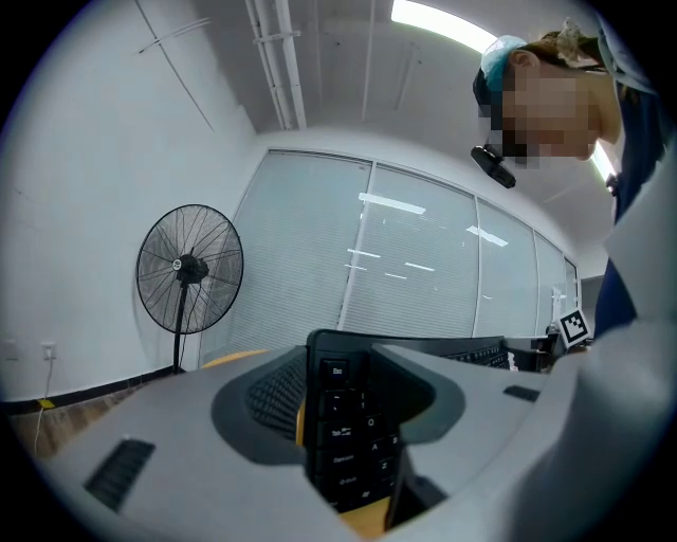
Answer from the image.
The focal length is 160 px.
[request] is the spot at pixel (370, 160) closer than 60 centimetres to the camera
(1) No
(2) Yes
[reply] (1)
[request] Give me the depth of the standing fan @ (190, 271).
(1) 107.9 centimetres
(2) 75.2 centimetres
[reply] (2)
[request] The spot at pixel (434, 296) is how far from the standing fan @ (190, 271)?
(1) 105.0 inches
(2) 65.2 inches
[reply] (2)
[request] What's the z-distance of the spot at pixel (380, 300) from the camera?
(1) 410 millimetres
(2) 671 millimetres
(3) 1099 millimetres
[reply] (3)
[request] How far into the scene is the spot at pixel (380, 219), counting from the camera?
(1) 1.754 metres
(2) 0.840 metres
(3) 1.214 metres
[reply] (3)
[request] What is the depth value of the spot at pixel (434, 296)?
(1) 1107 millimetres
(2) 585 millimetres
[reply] (1)
